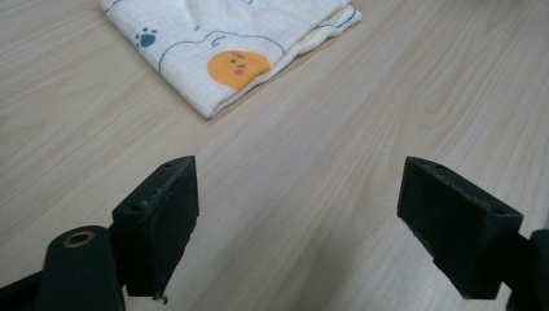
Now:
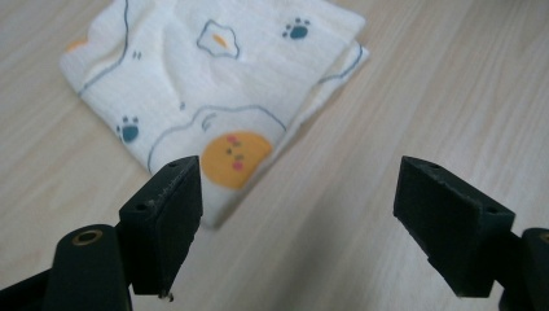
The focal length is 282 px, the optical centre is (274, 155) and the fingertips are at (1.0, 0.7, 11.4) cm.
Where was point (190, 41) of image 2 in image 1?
out of view
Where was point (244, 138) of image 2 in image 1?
[247, 54]
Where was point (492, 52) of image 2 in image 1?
[464, 29]
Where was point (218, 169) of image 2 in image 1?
[221, 71]
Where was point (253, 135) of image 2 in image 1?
[255, 54]
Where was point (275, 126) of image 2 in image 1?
[275, 49]
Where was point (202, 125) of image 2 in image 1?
[212, 42]
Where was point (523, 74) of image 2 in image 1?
[488, 46]
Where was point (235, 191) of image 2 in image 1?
[233, 91]
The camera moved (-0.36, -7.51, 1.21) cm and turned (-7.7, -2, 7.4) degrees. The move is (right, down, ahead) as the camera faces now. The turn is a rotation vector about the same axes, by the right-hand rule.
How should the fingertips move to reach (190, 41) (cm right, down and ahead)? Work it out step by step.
Match in image 1: out of view, so can't triangulate
Depth by eye ~ 18.6 cm
Right of the camera = (x - centre x) * depth / focal length = (190 - 274) * 18.6 / 282 = -5.5 cm
Down from the camera = (y - centre y) * depth / focal length = (41 - 155) * 18.6 / 282 = -7.5 cm
Offset = (right, down, depth) - fingertips = (-5.5, -7.5, 18.6) - (1.0, 0.7, 11.4) = (-6.5, -8.2, 7.2) cm
If I closed now, would that point be between the fingertips? no
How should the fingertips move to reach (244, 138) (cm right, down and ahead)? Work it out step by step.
Match in image 1: (247, 54)
Lens distortion: small
Corrected for the turn = (247, 54) rotated by (7.7, 2, -7.4) degrees = (240, 13)
Disparity in y = 13 - 138 = -125 px
Pixels from centre = 13 - 155 = -142 px
Depth = (focal length * move down - pixels from centre * move ahead) / disparity = (282 * (-7.51) - (-142) * 1.21) / (-125) = (-2117.82 - (-171.82)) / (-125) = -1946 / (-125) = 15.6 cm
Right of the camera = (x - centre x) * depth / focal length = (244 - 274) * 15.6 / 282 = -1.7 cm
Down from the camera = (y - centre y) * depth / focal length = (138 - 155) * 15.6 / 282 = -0.9 cm
Offset = (right, down, depth) - fingertips = (-1.7, -0.9, 15.6) - (1.0, 0.7, 11.4) = (-2.7, -1.6, 4.2) cm
If I closed now, would that point be between the fingertips? no
